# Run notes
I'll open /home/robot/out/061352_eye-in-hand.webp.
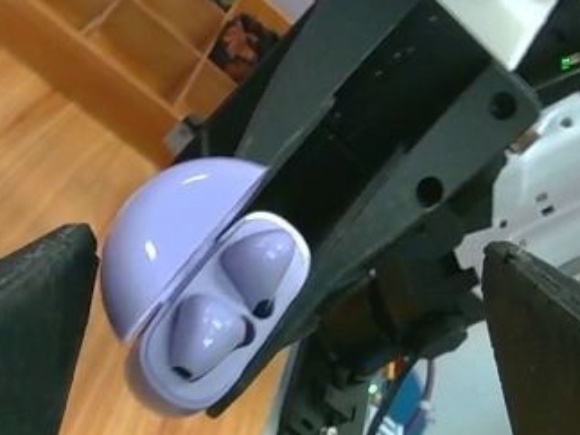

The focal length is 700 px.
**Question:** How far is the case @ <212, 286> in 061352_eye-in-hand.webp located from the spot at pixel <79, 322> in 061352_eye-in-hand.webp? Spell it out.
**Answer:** Three centimetres.

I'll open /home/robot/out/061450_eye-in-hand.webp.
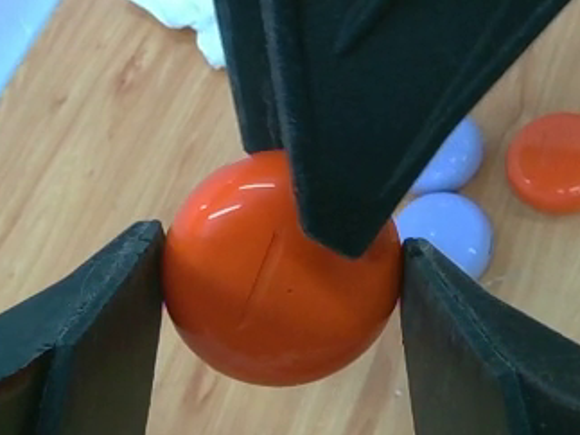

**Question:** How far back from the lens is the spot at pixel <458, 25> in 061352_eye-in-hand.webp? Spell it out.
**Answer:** Twenty centimetres.

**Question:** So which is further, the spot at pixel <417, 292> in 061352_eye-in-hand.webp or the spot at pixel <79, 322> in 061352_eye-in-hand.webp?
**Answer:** The spot at pixel <417, 292> in 061352_eye-in-hand.webp.

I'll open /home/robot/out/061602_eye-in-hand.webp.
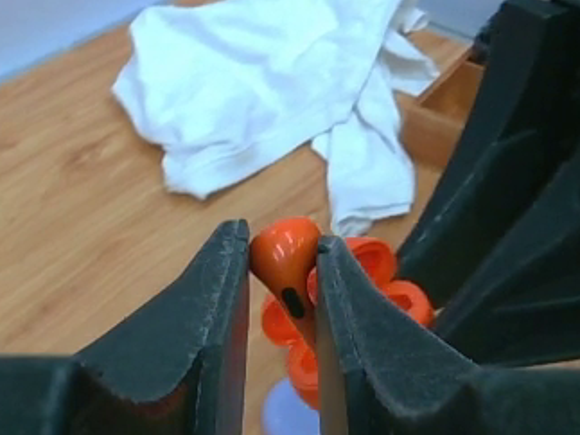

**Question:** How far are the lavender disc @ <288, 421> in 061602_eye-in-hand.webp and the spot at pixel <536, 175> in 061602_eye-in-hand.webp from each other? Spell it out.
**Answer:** Twenty-one centimetres.

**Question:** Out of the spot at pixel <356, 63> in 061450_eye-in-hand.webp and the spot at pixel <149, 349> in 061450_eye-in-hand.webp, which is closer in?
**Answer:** The spot at pixel <356, 63> in 061450_eye-in-hand.webp.

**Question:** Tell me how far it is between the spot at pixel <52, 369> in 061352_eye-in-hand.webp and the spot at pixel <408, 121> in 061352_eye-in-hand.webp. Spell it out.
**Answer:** Thirteen centimetres.

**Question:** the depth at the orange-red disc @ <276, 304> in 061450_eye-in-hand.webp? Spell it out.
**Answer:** Fourteen centimetres.

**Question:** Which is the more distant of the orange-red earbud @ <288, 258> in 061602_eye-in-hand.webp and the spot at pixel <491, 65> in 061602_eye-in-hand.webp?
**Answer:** The spot at pixel <491, 65> in 061602_eye-in-hand.webp.

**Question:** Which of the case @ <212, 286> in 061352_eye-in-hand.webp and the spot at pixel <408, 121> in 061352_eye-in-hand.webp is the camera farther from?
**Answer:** The spot at pixel <408, 121> in 061352_eye-in-hand.webp.

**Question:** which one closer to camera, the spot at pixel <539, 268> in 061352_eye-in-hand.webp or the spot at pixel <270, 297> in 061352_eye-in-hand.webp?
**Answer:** The spot at pixel <539, 268> in 061352_eye-in-hand.webp.

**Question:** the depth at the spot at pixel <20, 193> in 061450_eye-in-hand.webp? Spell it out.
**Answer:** Fifty-three centimetres.

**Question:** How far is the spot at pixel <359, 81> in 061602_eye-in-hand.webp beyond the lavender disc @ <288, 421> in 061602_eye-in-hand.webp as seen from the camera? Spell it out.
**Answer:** Twenty-one centimetres.

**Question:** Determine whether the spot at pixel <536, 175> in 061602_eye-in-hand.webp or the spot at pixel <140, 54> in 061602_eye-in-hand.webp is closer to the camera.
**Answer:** The spot at pixel <536, 175> in 061602_eye-in-hand.webp.

